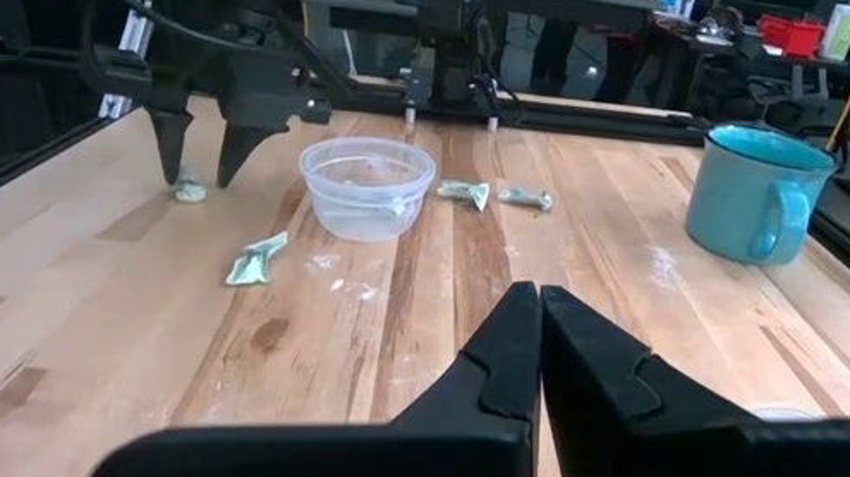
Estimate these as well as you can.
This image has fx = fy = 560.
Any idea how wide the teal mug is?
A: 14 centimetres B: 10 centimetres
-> B
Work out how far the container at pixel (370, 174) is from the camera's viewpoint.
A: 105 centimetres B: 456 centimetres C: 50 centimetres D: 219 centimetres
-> C
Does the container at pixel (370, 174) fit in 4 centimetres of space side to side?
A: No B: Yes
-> A
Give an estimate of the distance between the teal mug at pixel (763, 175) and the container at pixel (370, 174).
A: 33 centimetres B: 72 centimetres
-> A
